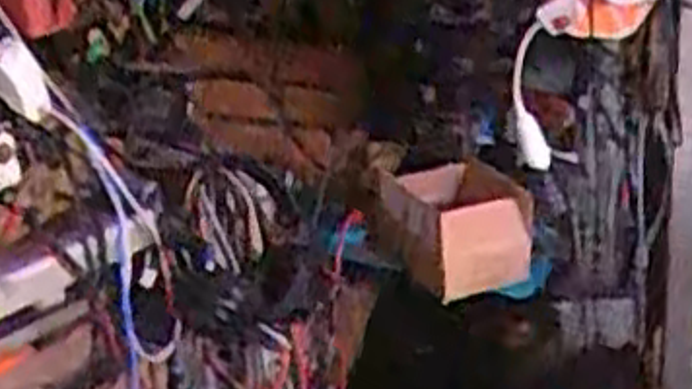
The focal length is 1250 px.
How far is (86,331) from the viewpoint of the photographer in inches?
57.80

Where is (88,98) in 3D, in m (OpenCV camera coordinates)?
(-0.317, -0.119, 1.552)

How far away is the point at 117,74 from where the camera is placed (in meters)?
1.594

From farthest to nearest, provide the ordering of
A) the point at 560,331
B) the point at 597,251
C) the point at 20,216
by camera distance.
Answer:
the point at 560,331 > the point at 597,251 > the point at 20,216

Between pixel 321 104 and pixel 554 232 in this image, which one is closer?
pixel 554 232

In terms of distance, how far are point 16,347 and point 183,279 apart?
0.718ft

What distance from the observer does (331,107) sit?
5.931 feet

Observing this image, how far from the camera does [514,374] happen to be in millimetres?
1818

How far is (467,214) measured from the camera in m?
1.526

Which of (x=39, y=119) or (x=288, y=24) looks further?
(x=288, y=24)

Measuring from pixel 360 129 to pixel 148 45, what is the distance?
0.337 metres

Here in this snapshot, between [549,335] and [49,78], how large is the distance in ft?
2.554

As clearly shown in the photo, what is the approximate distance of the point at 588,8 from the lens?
4.825 feet

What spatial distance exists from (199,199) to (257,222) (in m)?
0.095

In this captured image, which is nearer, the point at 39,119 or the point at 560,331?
the point at 39,119

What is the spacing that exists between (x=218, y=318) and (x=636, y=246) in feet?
1.867

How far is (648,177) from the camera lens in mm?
1660

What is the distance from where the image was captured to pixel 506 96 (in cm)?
162.8

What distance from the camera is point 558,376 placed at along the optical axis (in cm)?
178.7

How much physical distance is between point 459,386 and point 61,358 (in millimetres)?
618

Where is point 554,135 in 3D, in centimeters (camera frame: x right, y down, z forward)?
(27.1, -7.7, 160.4)

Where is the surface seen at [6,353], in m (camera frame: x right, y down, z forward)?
(-0.399, 0.186, 1.499)

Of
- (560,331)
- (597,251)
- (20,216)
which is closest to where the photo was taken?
(20,216)
